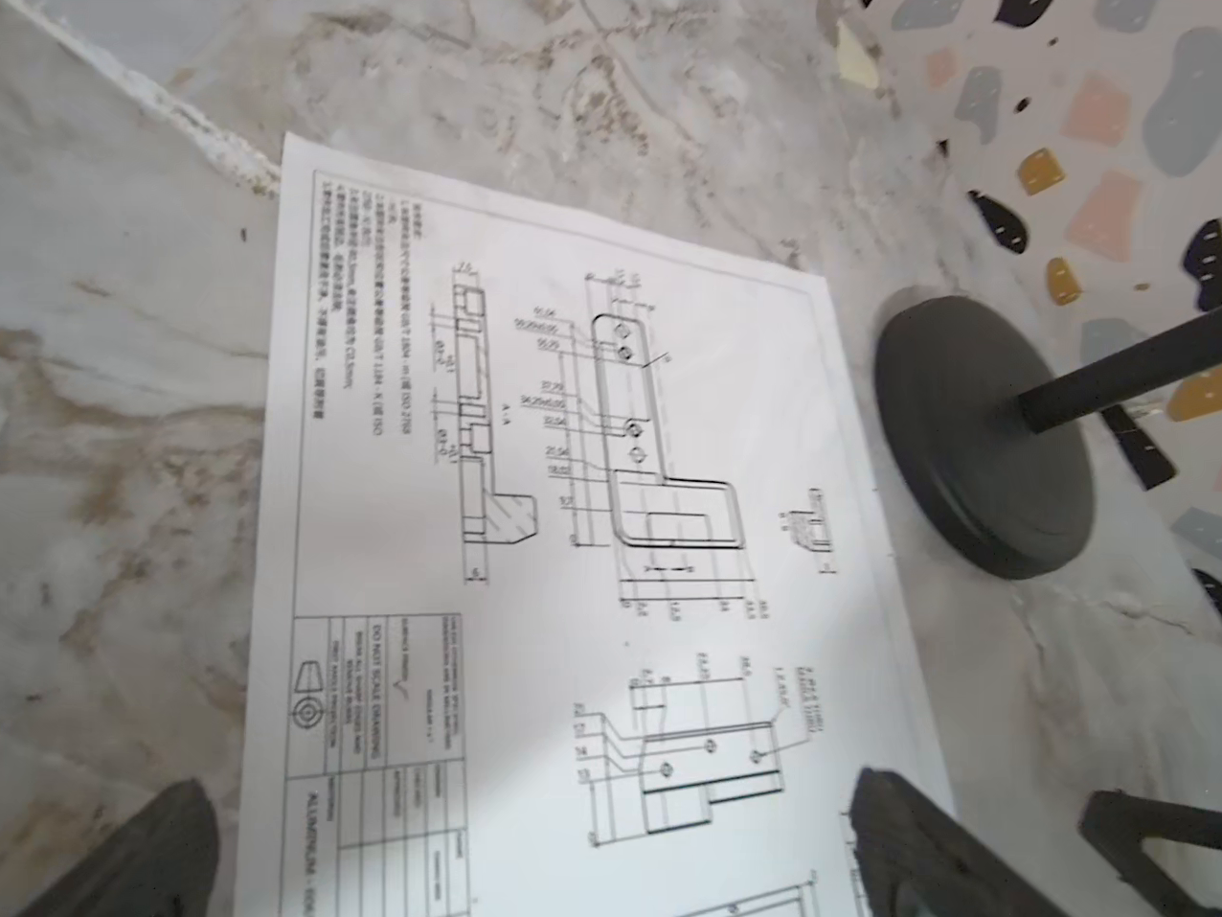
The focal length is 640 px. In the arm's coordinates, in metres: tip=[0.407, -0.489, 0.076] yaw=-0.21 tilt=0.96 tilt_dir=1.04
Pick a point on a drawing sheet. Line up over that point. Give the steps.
Drawing sheet: pixel (583, 668)
Where the gripper would land: (422, 804)
Gap right in the image ≈ 0.041 m
Gap up in the image ≈ 0.029 m
Image right, in the arm's axes = (cos(yaw), sin(yaw)) = (cos(-0.21), sin(-0.21)) = (0.978, -0.208)
Image up, in the arm's axes = (-sin(yaw), cos(yaw)) = (0.208, 0.978)
Move = gap right × image right + gap up × image up = 0.041 × (0.978, -0.208) + 0.029 × (0.208, 0.978) = (0.046, 0.020) m
Goal = tip + move = (0.407, -0.489) + (0.046, 0.020) = (0.453, -0.469) m
Length of the move = √(0.046² + 0.020²) = 0.050 m
Lined up already (within 0.02 m)? 0.050 ≥ 0.02, so no
